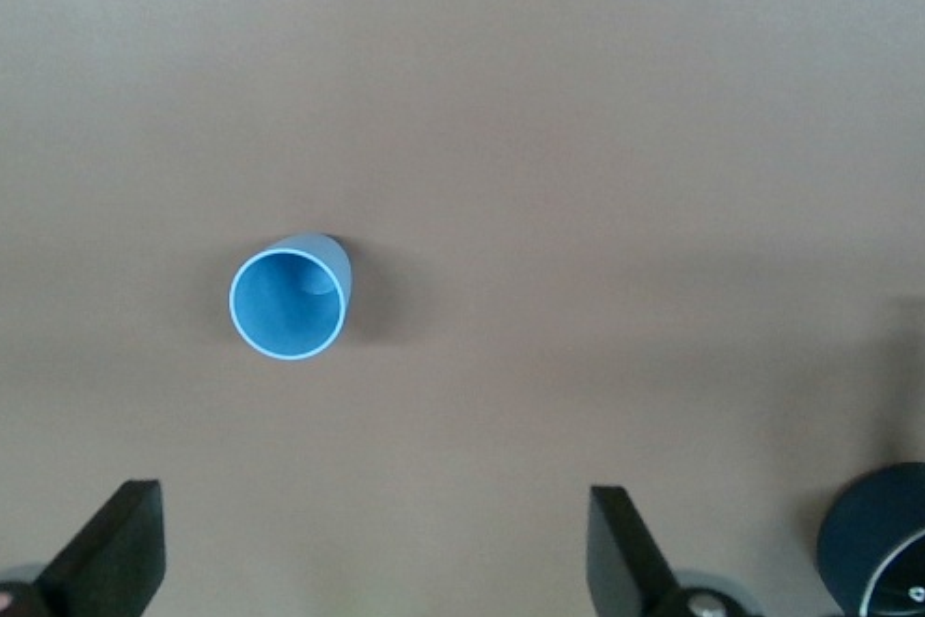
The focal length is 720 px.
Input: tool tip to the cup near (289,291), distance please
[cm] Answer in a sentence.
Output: It measures 42.0 cm.
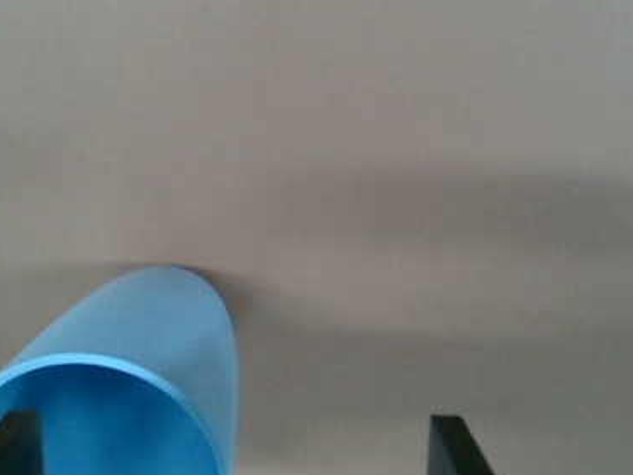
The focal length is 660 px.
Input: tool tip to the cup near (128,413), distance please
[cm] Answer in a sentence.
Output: It measures 11.2 cm.
